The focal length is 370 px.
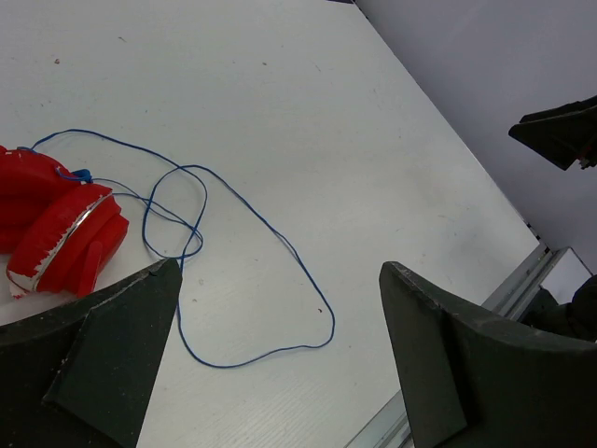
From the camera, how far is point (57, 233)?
0.785ft

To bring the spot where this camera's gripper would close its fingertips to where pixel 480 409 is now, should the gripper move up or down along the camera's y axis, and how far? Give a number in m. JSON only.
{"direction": "down", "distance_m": 0.019}

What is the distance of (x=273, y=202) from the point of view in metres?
0.446

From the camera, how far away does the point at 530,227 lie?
2.555 ft

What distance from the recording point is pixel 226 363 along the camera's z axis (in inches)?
12.99

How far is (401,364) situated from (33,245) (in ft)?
0.777

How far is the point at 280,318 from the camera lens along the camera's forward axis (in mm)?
376

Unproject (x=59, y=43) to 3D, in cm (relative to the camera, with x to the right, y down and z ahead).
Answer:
(-26.1, -20.7, 40.6)

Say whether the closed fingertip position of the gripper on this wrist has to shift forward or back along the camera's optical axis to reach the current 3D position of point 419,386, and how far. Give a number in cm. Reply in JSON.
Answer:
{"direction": "back", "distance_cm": 4.4}

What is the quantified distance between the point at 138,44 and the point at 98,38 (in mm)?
46

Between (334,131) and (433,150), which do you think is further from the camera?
(433,150)

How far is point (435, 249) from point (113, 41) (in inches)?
20.33

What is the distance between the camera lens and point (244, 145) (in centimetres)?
46.6

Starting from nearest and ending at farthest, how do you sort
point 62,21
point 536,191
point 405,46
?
point 62,21
point 536,191
point 405,46

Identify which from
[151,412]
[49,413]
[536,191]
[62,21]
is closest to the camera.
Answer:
[49,413]

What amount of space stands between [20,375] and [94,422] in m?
0.032

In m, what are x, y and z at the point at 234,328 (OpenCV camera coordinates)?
(-0.054, 0.096, 0.349)

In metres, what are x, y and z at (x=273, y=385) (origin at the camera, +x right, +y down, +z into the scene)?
(-0.016, 0.147, 0.340)

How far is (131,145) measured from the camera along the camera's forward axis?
1.280 ft

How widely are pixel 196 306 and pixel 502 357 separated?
0.309 metres

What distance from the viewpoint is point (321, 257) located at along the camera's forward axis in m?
0.440

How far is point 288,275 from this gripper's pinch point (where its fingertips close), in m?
0.258

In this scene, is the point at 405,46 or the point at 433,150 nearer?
the point at 433,150

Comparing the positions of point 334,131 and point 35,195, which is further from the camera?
point 334,131

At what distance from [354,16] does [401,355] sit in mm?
858

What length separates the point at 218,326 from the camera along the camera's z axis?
1.124 feet

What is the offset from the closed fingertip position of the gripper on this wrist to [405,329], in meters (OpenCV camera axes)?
(0.042, 0.016, -0.032)
